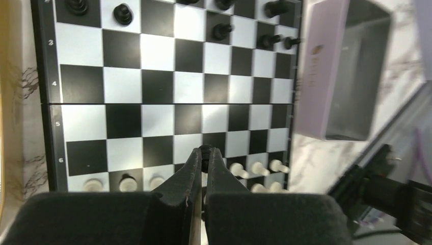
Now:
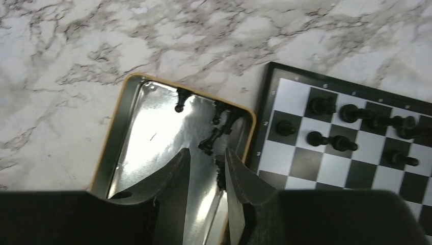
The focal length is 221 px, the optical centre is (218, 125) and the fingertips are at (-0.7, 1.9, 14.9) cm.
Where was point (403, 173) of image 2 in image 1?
[230, 48]
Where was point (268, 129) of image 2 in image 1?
[54, 8]
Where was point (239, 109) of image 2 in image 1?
out of view
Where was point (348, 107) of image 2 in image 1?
out of view
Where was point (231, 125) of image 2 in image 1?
out of view
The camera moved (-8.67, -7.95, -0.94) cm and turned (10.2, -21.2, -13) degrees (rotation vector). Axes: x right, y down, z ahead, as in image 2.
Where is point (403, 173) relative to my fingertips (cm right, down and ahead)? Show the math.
Same point in image 1: (230, 48)
Lens distortion: small
With the camera's turn undone = (230, 48) rotated by (-10.2, 21.2, 13) degrees = (329, 99)
Disparity in x = 329 - 403 = -74 px
Pixels from centre = 329 - 218 = 111 px
Depth = (focal length * move right - pixels from centre * move ahead) / disparity = (221 * (-8.67) - 111 * (-0.94)) / (-74) = (-1916.07 - (-104.34)) / (-74) = -1811.73 / (-74) = 24.5 cm
Right of the camera ~ 20.8 cm
Down from the camera ~ 5.4 cm
Offset = (right, down, depth) - fingertips = (20.8, 5.4, 24.5) - (-0.7, 1.9, 14.9) = (21.5, 3.5, 9.6) cm
Between the fingers? no
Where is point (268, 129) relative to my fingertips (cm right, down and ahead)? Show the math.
Same point in image 1: (54, 8)
Lens distortion: small
With the camera's turn undone = (54, 8) rotated by (-10.2, 21.2, 13) degrees = (182, 49)
Disparity in x = 182 - 268 = -86 px
Pixels from centre = 182 - 218 = -36 px
Depth = (focal length * move right - pixels from centre * move ahead) / disparity = (221 * (-8.67) - (-36) * (-0.94)) / (-86) = (-1916.07 - 33.84) / (-86) = -1949.91 / (-86) = 22.7 cm
Right of the camera = (x - centre x) * depth / focal length = (268 - 218) * 22.7 / 221 = 5.1 cm
Down from the camera = (y - centre y) * depth / focal length = (129 - 125) * 22.7 / 221 = 0.4 cm
Offset = (right, down, depth) - fingertips = (5.1, 0.4, 22.7) - (-0.7, 1.9, 14.9) = (5.8, -1.5, 7.8) cm
Between the fingers? no
